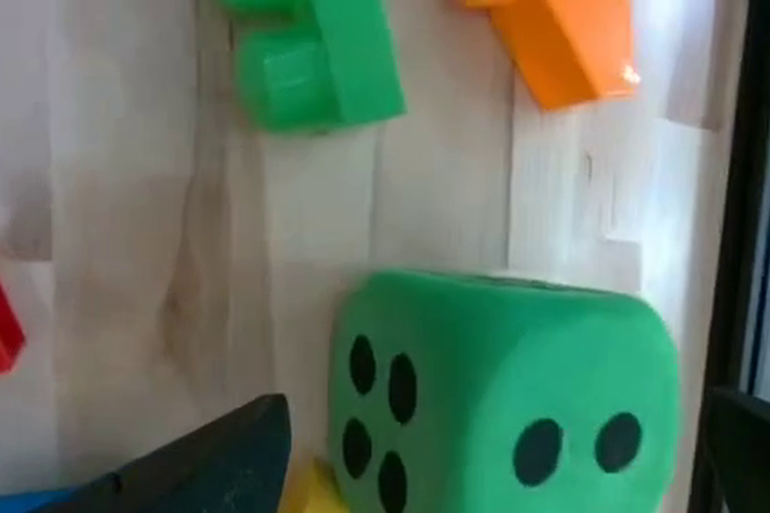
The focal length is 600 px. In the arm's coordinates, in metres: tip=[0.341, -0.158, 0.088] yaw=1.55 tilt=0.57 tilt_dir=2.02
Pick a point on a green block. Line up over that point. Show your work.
Green block: at (505, 402)
Spot straight below the gripper: (421, 386)
Gap right in the image ≈ 0.013 m
Gap up in the image ≈ -0.002 m
Image right, in the arm's axes = (cos(yaw), sin(yaw)) = (cos(1.55), sin(1.55)) = (0.021, 1.000)
Image up, in the arm's axes = (-sin(yaw), cos(yaw)) = (-1.000, 0.021)
Move = gap right × image right + gap up × image up = 0.013 × (0.021, 1.000) + (-0.002) × (-1.000, 0.021) = (0.002, 0.013) m
New position = tip + move = (0.341, -0.158) + (0.002, 0.013) = (0.343, -0.145) m
Distance to move = √(0.002² + 0.013²) = 0.013 m
Lined up before moving (within 0.02 m)? 0.013 < 0.02, so yes
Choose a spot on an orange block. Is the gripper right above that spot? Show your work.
Orange block: at (565, 35)
Spot straight below the gripper: (421, 386)
Gap right in the image ≈ 0.067 m
Gap up in the image ≈ 0.101 m
Image right, in the arm's axes = (cos(yaw), sin(yaw)) = (cos(1.55), sin(1.55)) = (0.021, 1.000)
Image up, in the arm's axes = (-sin(yaw), cos(yaw)) = (-1.000, 0.021)
Move = gap right × image right + gap up × image up = 0.067 × (0.021, 1.000) + 0.101 × (-1.000, 0.021) = (-0.100, 0.069) m
New position = tip + move = (0.341, -0.158) + (-0.100, 0.069) = (0.241, -0.089) m
Distance to move = √((-0.100)² + 0.069²) = 0.121 m
Lined up (within 0.02 m)? 0.121 ≥ 0.02, so no
